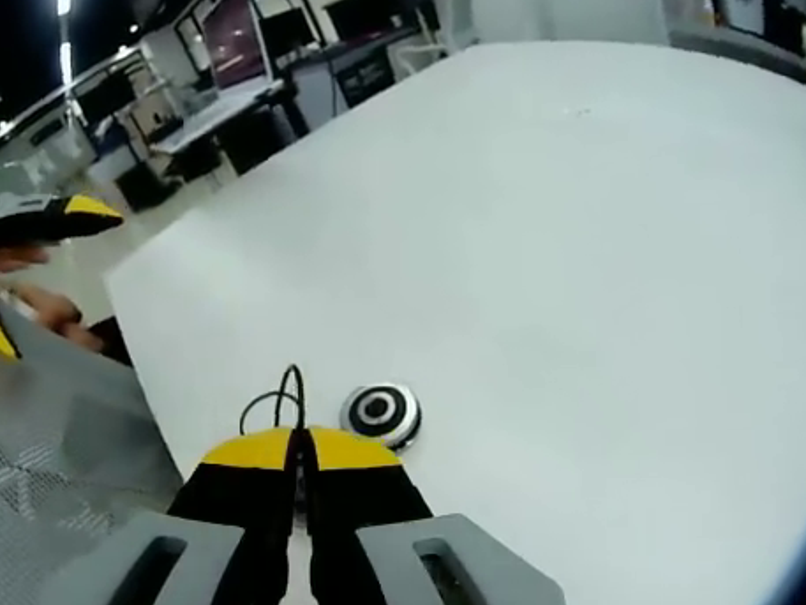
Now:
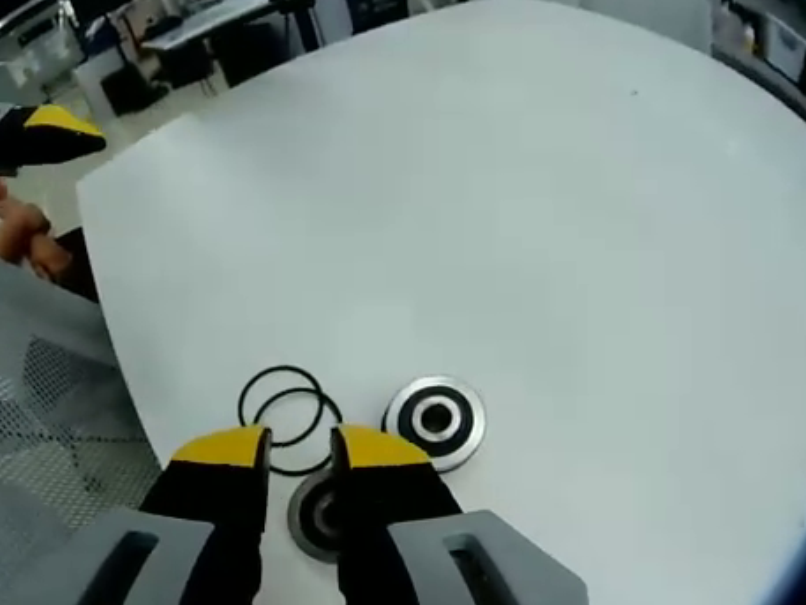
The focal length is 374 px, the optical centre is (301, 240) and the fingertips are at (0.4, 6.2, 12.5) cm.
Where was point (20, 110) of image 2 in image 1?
[58, 200]
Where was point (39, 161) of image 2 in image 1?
[77, 235]
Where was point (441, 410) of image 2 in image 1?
[381, 402]
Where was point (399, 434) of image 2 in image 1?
[352, 427]
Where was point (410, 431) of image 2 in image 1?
[356, 420]
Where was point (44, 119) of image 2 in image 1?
[79, 206]
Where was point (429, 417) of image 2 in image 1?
[371, 407]
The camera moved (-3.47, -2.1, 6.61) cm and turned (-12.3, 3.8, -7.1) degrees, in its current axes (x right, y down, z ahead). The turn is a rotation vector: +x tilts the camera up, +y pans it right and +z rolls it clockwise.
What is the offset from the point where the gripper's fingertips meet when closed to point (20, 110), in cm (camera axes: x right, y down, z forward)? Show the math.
In image 1: (58, 200)
Lens distortion: too large to triangulate
Depth by eye ≈ 15.7 cm
Right of the camera ≈ -15.8 cm
Down from the camera ≈ -7.3 cm
Offset = (right, down, depth) − fingertips = (-15.8, -7.3, 15.7) − (0.4, 6.2, 12.5) = (-16.2, -13.5, 3.2) cm
Between the fingers? no
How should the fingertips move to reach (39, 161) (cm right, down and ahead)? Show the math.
In image 1: (77, 235)
Lens distortion: too large to triangulate
Depth by eye ≈ 16.4 cm
Right of the camera ≈ -14.2 cm
Down from the camera ≈ -4.3 cm
Offset = (right, down, depth) − fingertips = (-14.2, -4.3, 16.4) − (0.4, 6.2, 12.5) = (-14.6, -10.5, 3.9) cm
Between the fingers? no
